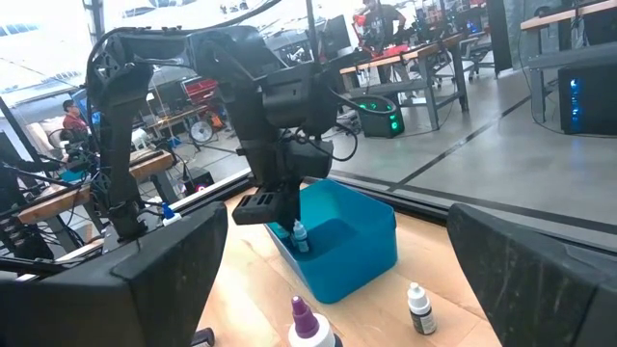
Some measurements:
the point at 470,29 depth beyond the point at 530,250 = 3.7 m.
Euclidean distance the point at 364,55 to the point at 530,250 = 3.7 m.
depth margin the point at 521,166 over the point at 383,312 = 1.7 m.
